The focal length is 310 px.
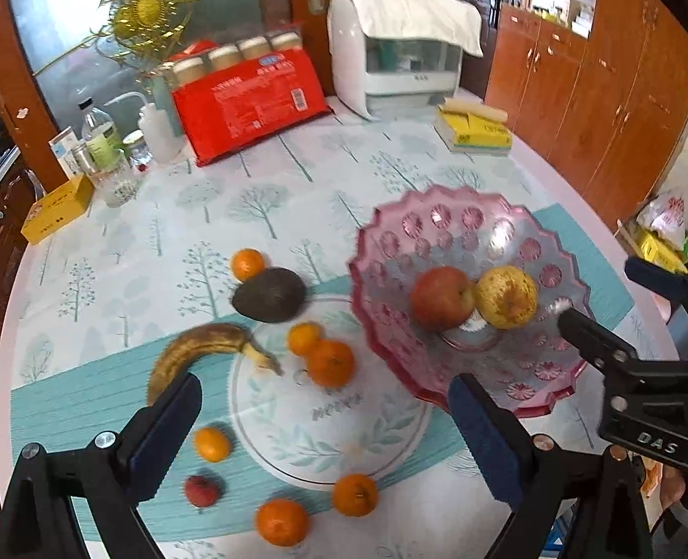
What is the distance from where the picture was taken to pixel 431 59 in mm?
491

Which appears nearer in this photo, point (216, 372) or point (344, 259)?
point (216, 372)

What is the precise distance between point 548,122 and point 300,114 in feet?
5.973

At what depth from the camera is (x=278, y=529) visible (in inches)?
7.05

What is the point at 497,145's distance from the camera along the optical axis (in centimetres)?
49.9

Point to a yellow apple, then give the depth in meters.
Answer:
(507, 297), 0.280 meters

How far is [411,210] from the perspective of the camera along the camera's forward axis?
0.344 meters

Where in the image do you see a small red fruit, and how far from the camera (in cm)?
(201,491), 19.8 cm

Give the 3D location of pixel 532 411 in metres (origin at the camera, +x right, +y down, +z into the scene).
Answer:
(0.157, 0.105, 0.202)

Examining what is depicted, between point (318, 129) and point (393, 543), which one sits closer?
point (393, 543)

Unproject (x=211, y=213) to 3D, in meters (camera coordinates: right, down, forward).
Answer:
(-0.196, -0.100, 0.422)

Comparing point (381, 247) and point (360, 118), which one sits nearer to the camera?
point (381, 247)

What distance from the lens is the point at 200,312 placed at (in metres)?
0.329

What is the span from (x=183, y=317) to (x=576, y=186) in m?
2.105

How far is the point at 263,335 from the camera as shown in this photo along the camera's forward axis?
1.033ft

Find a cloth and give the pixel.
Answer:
(415, 14)

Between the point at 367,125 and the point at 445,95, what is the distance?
0.199 metres

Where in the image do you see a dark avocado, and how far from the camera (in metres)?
[270, 294], 0.290 metres

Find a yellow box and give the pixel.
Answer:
(57, 208)

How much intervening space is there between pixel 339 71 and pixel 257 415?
62.4 cm

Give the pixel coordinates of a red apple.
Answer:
(444, 297)

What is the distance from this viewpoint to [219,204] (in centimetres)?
43.2

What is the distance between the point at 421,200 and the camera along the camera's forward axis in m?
0.346
